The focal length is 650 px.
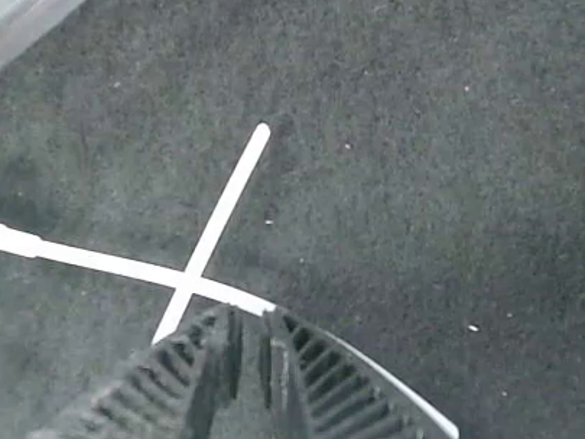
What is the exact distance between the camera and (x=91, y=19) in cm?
15.3

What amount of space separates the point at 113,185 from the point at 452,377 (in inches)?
3.38

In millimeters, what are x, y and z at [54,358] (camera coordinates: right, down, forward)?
(-53, 31, 146)

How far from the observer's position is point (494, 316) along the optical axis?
142 mm

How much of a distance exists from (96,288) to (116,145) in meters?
0.033

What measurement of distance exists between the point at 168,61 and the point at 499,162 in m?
0.078

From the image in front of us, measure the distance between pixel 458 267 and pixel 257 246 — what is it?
44 mm

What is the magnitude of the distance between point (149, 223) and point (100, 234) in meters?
0.012

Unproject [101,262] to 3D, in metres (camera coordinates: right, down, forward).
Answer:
(-0.043, 0.010, 0.149)

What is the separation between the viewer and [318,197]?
0.471 ft

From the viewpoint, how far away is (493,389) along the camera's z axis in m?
0.140

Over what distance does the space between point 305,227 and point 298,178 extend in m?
0.011

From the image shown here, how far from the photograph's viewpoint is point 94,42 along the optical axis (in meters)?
0.152

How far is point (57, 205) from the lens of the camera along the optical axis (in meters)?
0.151

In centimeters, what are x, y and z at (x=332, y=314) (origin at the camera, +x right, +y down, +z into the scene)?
(0.9, 2.0, 14.2)

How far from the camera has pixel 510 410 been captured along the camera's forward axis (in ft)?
0.458

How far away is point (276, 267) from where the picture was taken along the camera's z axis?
143 mm

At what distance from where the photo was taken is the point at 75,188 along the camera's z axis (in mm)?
151
